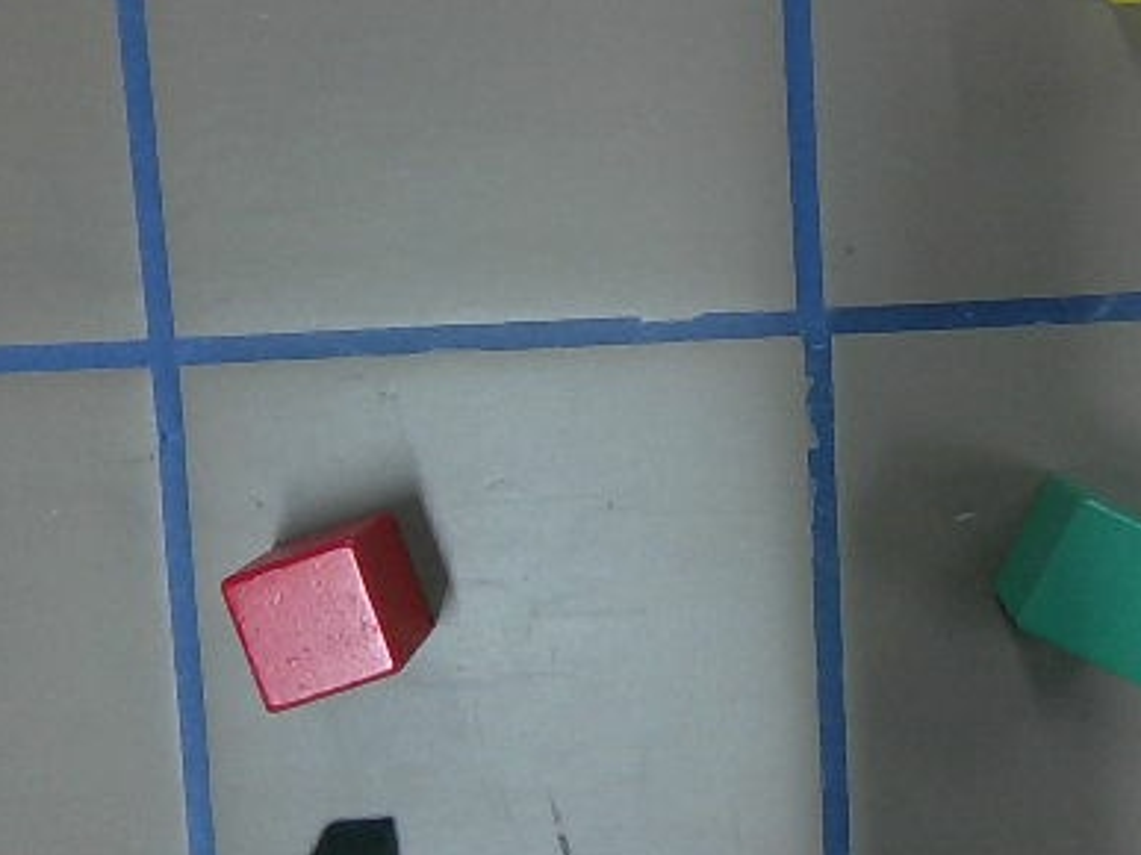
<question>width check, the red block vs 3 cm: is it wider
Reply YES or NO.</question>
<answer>YES</answer>
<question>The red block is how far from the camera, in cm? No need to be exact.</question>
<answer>45</answer>
